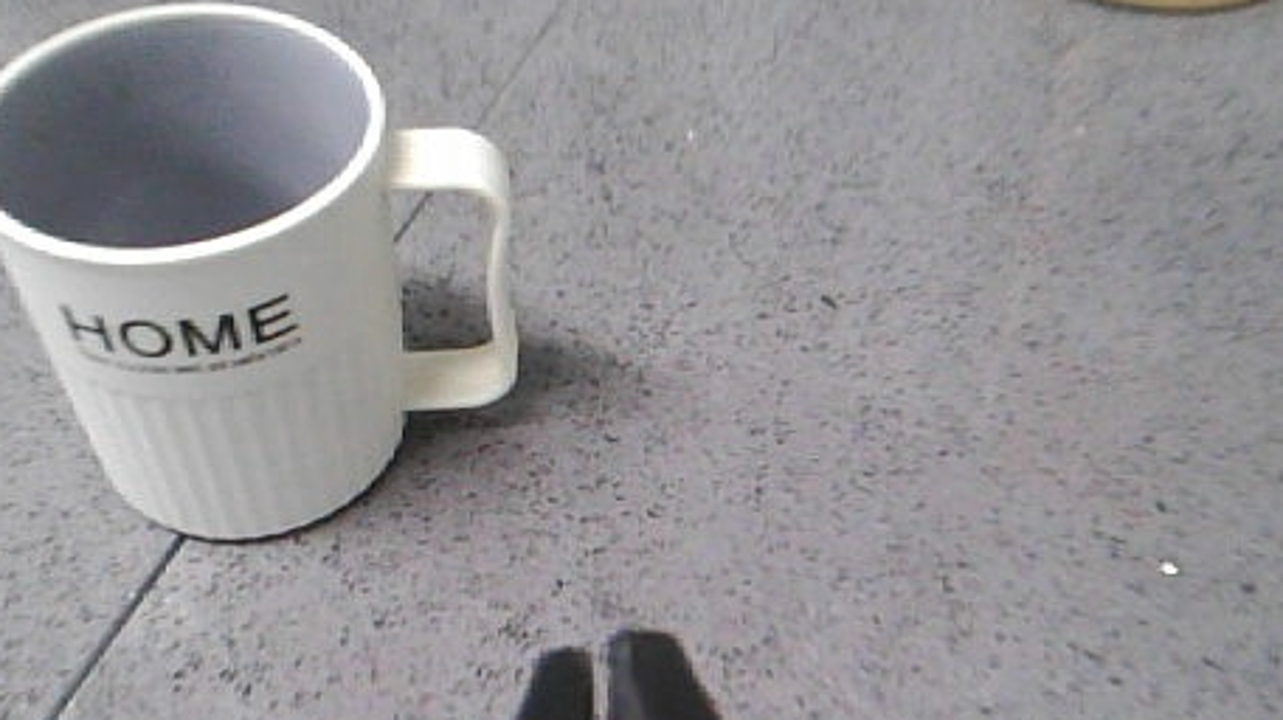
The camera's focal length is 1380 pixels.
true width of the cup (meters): 0.10
